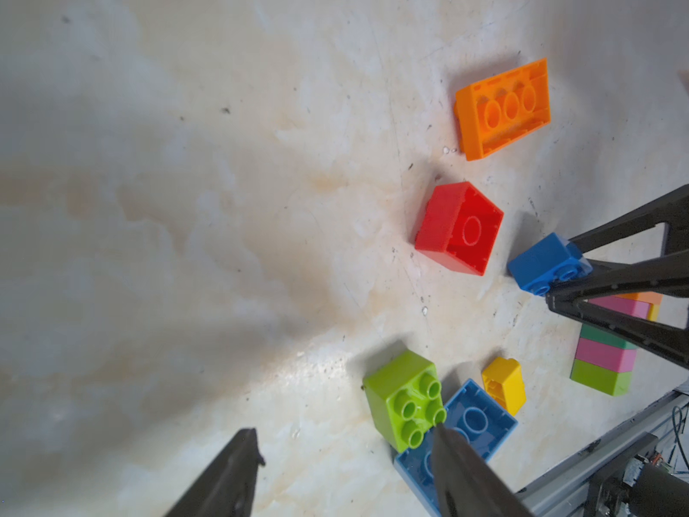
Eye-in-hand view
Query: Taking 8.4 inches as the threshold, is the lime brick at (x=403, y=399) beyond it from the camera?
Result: no
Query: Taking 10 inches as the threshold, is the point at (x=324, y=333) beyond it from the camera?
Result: no
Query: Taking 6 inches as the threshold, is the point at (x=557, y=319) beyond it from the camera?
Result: yes
